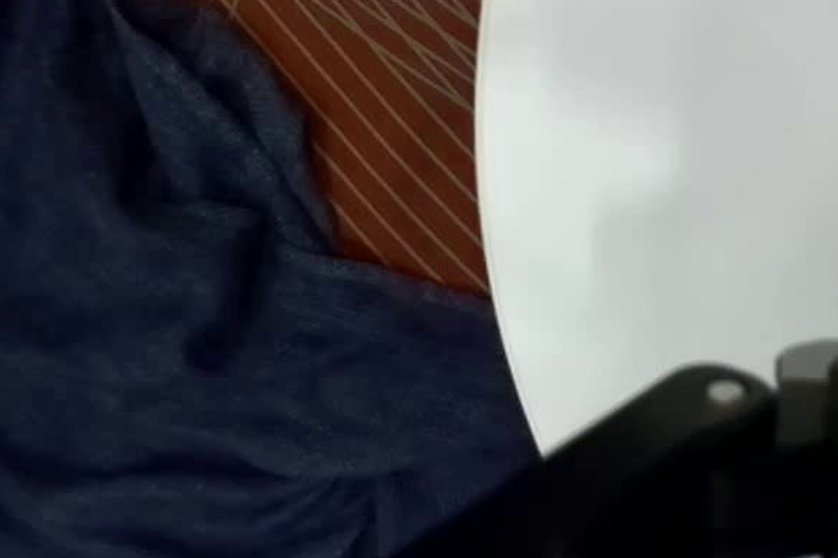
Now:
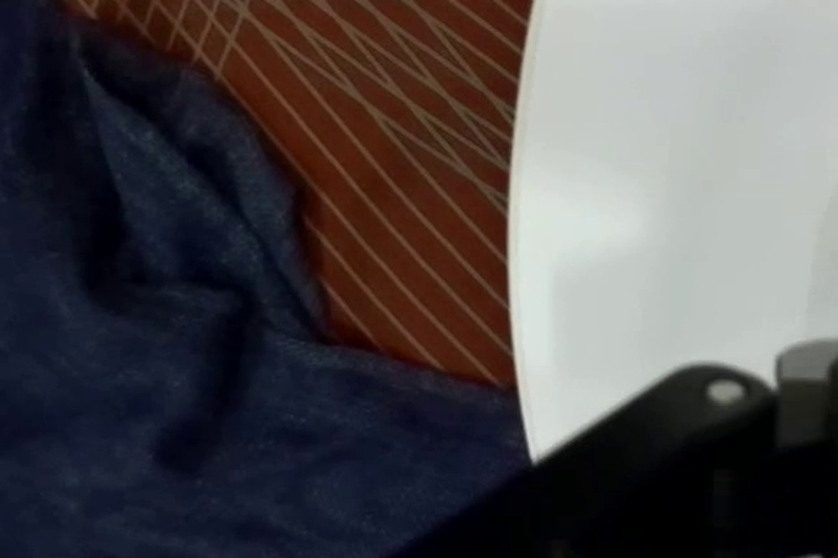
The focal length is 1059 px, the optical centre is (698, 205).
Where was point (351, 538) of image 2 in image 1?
[362, 432]
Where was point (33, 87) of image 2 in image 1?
[67, 24]
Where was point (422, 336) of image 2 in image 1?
[422, 251]
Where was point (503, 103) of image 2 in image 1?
hidden
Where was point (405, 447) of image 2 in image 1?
[408, 351]
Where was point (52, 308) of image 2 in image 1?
[90, 223]
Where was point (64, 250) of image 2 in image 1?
[99, 171]
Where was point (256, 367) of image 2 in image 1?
[273, 279]
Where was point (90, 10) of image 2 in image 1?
out of view
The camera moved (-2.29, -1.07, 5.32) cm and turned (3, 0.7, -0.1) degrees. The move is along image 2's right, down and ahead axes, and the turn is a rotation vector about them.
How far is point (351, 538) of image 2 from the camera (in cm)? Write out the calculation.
In image 1: (362, 432)
Lens distortion: small
Without the rotation = (362, 432) rotated by (-3, -0.7, 0.1) degrees = (343, 491)
Parallax in y = 491 - 538 = -47 px
Pixels from centre = 491 - 205 = 286 px
Depth = (focal length * move down - pixels from centre * move ahead) / parallax = (1059 * (-1.07) - 286 * 5.32) / (-47) = (-1133.13 - 1521.52) / (-47) = -2654.65 / (-47) = 56.5 cm
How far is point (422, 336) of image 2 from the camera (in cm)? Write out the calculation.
In image 1: (422, 251)
Lens distortion: small
Without the rotation = (422, 251) rotated by (-3, -0.7, 0.1) degrees = (407, 306)
Parallax in y = 306 - 336 = -30 px
Pixels from centre = 306 - 205 = 101 px
Depth = (focal length * move down - pixels from centre * move ahead) / parallax = (1059 * (-1.07) - 101 * 5.32) / (-30) = (-1133.13 - 537.32) / (-30) = -1670.45 / (-30) = 55.7 cm
